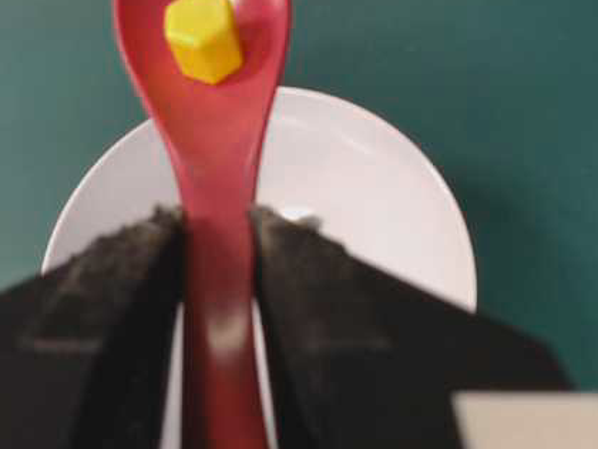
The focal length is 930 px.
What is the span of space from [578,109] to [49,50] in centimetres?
24.6

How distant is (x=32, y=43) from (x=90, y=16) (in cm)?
3.2

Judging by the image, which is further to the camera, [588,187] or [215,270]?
[588,187]

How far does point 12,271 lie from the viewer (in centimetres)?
40.1

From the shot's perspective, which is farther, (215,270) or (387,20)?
(387,20)

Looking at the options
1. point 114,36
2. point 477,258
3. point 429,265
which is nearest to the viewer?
point 429,265

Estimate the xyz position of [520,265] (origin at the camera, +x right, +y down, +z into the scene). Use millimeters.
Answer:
(89, 16, 379)

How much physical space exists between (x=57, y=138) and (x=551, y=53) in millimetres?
225

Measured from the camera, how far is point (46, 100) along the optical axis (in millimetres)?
431

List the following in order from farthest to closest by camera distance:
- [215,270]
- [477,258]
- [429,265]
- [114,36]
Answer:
[114,36] → [477,258] → [429,265] → [215,270]

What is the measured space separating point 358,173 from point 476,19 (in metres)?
0.117

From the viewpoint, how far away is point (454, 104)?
16.04 inches

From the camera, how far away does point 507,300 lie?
1.226ft

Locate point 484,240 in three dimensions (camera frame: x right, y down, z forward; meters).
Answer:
(0.075, 0.006, 0.384)

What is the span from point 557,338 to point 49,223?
22.0 centimetres

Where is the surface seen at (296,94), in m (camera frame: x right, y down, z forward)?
(-0.001, -0.047, 0.338)

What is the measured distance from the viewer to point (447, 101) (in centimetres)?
40.8

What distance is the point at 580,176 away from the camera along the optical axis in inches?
15.39

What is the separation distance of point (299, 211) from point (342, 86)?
0.239 ft

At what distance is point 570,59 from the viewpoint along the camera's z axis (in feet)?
1.344

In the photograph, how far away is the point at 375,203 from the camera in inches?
13.75

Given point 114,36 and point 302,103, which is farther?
point 114,36

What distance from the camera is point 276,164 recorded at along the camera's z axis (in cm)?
37.3
